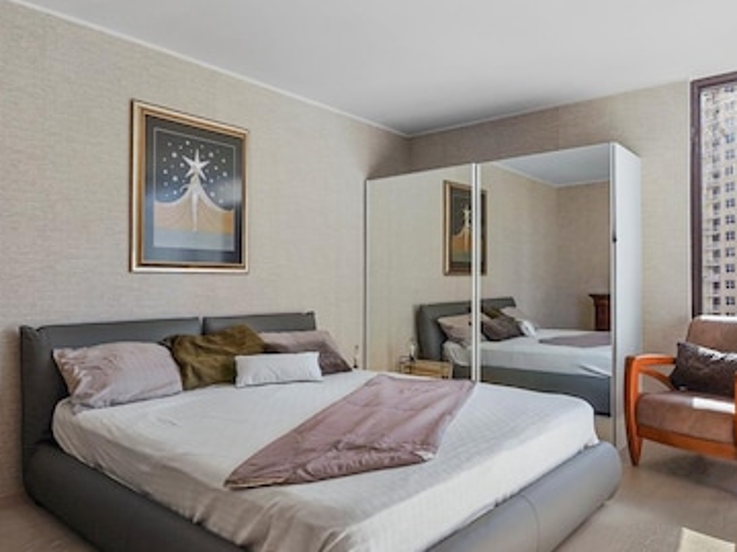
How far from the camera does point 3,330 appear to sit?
2.95m

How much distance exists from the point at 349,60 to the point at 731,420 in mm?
3150

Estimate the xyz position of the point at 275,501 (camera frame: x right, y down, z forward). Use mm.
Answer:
(-291, 707, 1750)

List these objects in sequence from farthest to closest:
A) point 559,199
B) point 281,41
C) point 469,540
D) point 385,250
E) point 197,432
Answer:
point 385,250
point 559,199
point 281,41
point 197,432
point 469,540

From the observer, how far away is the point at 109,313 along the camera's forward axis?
11.1 feet

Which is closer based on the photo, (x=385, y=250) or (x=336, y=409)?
(x=336, y=409)

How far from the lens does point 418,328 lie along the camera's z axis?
187 inches

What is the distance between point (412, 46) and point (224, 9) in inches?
46.1

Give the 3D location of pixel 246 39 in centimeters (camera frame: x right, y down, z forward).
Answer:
(-75, -145, 351)

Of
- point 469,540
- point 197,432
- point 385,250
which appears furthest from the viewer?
point 385,250

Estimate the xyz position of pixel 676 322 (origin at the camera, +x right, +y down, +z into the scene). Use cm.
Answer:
(224, 34, 415)

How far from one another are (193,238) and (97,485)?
179 cm

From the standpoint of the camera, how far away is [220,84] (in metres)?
3.99

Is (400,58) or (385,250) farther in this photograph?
(385,250)

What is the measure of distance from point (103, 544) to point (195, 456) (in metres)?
0.68

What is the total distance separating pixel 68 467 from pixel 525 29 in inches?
134

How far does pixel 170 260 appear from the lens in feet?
12.0

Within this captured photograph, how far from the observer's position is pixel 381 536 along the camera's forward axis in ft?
5.34

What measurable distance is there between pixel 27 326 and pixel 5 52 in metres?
1.45

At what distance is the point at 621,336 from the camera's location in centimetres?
388

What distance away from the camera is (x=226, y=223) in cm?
398

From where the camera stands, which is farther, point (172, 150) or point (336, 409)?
point (172, 150)

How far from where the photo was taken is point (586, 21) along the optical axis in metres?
3.27
